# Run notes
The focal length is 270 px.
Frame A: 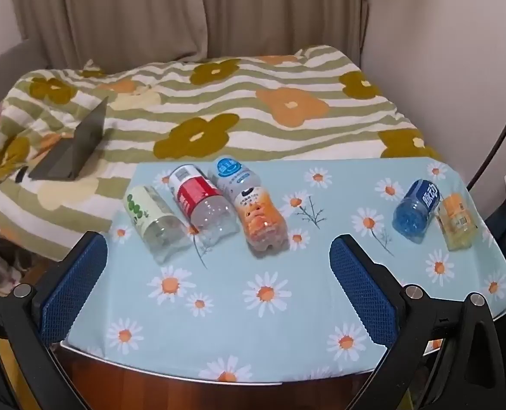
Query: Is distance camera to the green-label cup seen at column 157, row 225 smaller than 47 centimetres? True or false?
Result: True
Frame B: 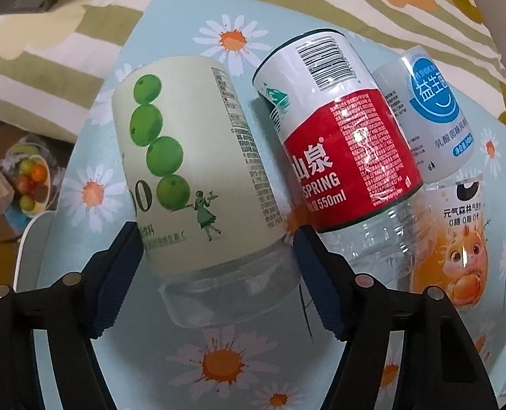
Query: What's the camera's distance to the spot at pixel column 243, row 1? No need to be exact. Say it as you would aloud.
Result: Sixteen centimetres
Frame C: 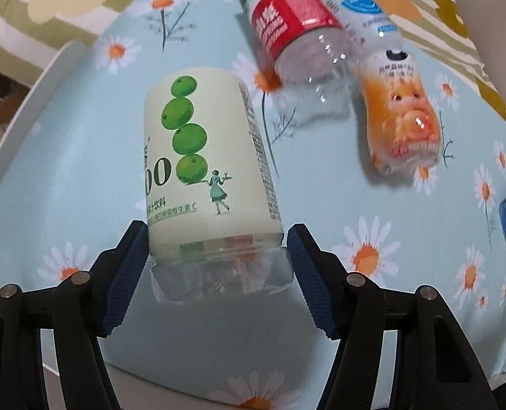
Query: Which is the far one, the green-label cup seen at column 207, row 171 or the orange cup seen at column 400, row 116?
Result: The orange cup
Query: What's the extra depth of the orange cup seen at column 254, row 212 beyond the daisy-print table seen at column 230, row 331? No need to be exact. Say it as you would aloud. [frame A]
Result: Six centimetres
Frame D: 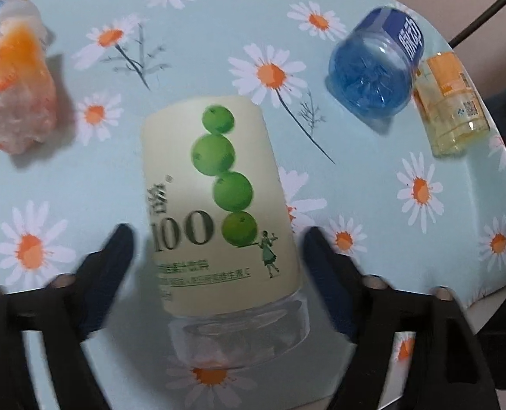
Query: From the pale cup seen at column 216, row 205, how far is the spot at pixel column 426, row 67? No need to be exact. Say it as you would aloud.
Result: Twenty-three centimetres
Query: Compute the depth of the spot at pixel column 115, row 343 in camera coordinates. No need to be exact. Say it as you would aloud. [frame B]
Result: Thirteen centimetres
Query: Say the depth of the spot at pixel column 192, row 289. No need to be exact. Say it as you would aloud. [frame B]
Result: Ten centimetres
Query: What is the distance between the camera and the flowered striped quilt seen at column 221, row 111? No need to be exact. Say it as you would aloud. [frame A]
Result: Ninety-three centimetres
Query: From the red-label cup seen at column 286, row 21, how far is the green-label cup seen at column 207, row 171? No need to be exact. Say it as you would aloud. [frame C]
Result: Thirteen centimetres
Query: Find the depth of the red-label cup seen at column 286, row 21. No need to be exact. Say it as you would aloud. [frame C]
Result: Fourteen centimetres
